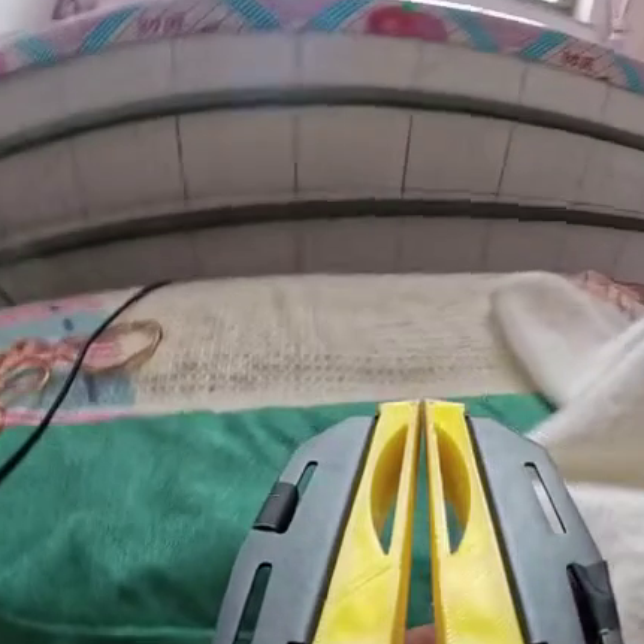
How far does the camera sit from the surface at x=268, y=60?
Around 85.1 cm

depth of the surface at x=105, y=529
Around 25.9 cm

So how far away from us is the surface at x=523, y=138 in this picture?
Around 97.0 cm

